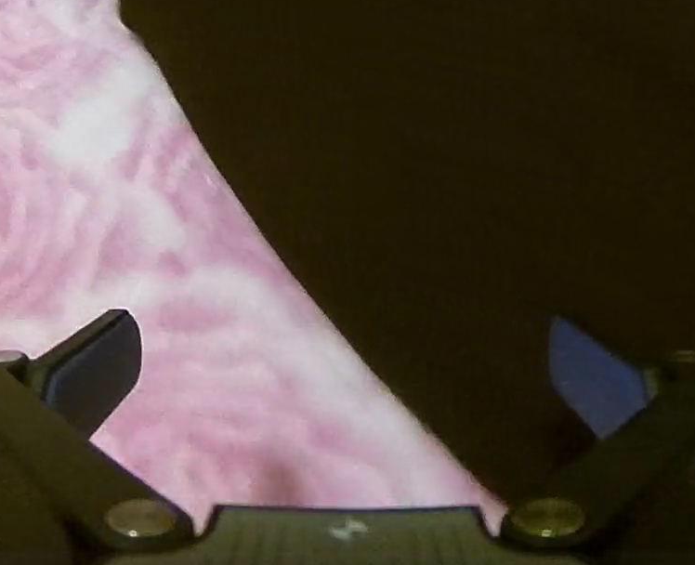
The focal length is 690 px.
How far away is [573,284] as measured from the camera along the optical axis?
0.236m

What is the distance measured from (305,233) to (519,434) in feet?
0.339

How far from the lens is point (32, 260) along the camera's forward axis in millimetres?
273

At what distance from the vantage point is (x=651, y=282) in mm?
233

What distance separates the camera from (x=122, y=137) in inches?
11.07

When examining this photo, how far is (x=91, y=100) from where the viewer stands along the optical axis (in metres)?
0.289

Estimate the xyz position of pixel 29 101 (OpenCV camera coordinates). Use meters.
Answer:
(-0.150, -0.080, 0.295)

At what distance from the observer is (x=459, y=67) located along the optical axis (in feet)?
0.861

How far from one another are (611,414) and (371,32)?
0.684 feet

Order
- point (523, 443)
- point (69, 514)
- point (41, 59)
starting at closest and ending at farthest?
point (69, 514) < point (523, 443) < point (41, 59)

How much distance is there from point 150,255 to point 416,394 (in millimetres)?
115

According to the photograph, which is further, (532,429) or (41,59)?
(41,59)

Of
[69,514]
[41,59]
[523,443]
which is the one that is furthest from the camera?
[41,59]

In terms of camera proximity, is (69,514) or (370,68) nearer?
(69,514)

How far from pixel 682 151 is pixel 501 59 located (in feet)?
0.264

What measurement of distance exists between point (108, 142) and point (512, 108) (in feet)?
0.549

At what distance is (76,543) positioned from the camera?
67 mm

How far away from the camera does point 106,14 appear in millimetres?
301

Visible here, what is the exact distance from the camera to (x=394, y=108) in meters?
0.262

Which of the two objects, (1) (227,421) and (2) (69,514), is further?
(1) (227,421)

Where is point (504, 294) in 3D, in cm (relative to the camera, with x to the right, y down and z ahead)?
(5.4, 0.5, 23.8)

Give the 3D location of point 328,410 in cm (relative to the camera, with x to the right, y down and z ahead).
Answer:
(-0.7, 4.5, 24.1)

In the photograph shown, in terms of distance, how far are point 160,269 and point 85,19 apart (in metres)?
0.137
